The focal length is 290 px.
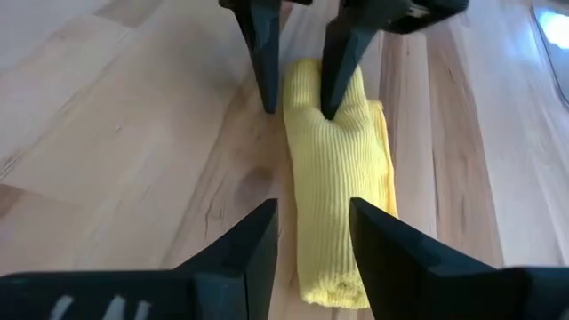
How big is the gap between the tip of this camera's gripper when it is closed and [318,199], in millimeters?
36

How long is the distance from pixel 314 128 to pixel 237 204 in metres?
0.060

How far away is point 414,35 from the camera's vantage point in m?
0.286

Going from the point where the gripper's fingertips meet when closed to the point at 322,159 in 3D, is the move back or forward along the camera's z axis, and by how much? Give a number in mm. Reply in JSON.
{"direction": "forward", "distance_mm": 45}

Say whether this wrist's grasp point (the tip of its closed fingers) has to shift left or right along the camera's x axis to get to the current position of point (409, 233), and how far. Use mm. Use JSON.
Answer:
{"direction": "right", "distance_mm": 21}

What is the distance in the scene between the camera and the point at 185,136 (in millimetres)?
165

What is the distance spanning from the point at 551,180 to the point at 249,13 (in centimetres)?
24.9

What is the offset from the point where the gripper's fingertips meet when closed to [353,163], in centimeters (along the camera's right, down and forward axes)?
(2.4, -1.8, 4.7)

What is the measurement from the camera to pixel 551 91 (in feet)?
0.946

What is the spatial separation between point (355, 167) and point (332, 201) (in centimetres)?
2.5

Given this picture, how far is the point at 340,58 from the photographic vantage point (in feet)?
0.562

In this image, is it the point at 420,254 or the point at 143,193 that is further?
the point at 143,193

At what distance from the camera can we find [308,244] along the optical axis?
0.137m

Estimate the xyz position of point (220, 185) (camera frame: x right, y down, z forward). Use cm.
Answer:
(-3.7, 1.3, 15.4)

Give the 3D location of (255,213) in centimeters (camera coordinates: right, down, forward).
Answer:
(-1.0, 1.6, 8.9)

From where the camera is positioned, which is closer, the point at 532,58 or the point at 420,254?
the point at 420,254

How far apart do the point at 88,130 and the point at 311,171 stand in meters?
0.122

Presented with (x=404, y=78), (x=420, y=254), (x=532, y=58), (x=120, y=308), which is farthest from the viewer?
(x=532, y=58)

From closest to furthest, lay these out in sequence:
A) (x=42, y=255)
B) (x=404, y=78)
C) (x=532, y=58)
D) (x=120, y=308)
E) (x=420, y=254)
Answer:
(x=120, y=308) → (x=420, y=254) → (x=42, y=255) → (x=404, y=78) → (x=532, y=58)

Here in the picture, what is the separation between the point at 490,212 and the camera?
0.187m

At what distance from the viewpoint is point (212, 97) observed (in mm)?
185

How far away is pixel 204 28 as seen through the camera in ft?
0.718

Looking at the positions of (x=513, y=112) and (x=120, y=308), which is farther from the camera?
(x=513, y=112)

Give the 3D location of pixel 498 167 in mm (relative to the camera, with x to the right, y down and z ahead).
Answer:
(155, 5, 211)

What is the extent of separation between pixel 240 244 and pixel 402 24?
186 mm

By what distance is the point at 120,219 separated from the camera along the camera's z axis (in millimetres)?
134

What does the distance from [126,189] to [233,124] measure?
6.9cm
